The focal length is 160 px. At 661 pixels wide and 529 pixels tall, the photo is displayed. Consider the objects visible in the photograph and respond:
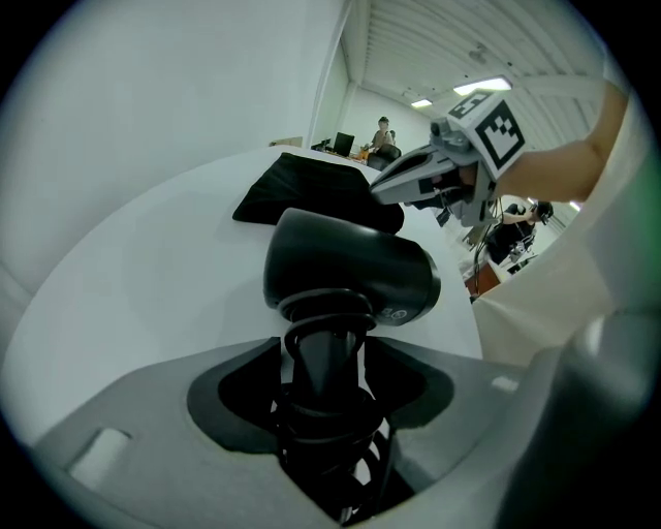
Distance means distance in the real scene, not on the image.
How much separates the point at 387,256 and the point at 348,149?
384.6cm

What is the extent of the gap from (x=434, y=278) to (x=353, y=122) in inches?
204.96

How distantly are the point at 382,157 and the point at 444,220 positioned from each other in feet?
7.901

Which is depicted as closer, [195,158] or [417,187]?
[417,187]

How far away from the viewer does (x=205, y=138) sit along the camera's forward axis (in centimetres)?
33.0

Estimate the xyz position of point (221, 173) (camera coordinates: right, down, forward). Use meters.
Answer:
(-0.229, -0.194, 0.274)

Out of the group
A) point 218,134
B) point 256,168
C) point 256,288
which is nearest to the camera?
point 256,288

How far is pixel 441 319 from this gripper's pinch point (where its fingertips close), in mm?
140

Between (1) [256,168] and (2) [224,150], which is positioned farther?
(2) [224,150]

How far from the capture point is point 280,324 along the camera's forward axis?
117mm

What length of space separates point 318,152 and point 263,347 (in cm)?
71.1

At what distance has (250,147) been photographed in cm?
58.0

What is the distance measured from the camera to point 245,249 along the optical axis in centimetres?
15.8

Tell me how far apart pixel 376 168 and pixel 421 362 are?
2186mm

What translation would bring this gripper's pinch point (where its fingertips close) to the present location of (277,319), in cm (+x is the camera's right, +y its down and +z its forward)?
(-4.8, -0.7, 0.9)

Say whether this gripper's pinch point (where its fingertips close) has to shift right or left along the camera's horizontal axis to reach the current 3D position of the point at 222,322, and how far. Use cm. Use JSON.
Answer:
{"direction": "left", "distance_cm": 9.0}

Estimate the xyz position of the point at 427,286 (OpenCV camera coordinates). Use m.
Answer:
(0.083, 0.020, 0.115)

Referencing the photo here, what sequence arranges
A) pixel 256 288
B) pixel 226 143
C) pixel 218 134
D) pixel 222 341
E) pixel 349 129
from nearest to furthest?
1. pixel 222 341
2. pixel 256 288
3. pixel 218 134
4. pixel 226 143
5. pixel 349 129

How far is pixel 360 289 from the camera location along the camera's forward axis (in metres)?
0.106

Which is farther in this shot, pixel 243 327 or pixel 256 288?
pixel 256 288

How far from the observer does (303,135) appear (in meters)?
1.193

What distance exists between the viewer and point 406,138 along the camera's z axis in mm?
3662

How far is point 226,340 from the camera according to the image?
0.098 m

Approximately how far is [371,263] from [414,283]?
0.042 m

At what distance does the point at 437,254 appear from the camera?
254 mm

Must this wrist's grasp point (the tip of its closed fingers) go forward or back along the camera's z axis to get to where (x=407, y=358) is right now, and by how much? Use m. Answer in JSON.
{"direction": "back", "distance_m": 0.042}

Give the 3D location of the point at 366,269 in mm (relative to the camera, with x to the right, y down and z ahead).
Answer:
(27, 5, 106)
